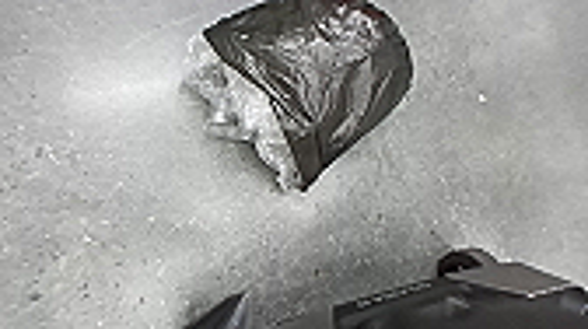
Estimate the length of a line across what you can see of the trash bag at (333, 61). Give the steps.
Real size ~ 24.0 cm
Endpoints: (270, 99), (393, 26)
Apparent size = sqrt((393 - 270)**2 + (99 - 26)**2) = 143 px
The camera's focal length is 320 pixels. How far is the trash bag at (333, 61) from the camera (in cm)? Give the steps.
Depth = focal length * real size / apparent size = 320 * 24.0 / 143 = 53.7 cm
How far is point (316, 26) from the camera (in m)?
0.492
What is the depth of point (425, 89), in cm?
85.2
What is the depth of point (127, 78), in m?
0.587
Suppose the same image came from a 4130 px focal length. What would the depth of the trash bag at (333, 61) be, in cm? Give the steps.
Depth = focal length * real size / apparent size = 4130 * 24.0 / 143 = 693.1 cm
